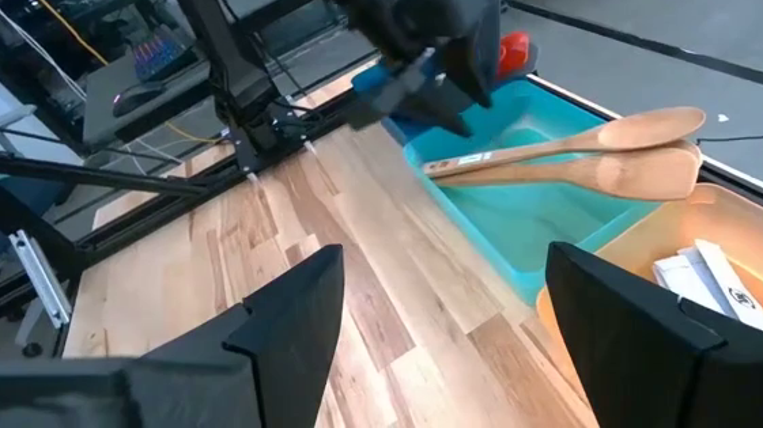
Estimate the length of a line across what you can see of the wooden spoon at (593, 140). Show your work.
Actual size ≈ 28.4 cm
Edges: (425, 174), (705, 118)
Size in the image = √((705 − 425)² + (174 − 118)²) = 286 px
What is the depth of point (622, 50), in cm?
206.0
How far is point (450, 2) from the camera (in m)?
0.315
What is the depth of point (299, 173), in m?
0.703
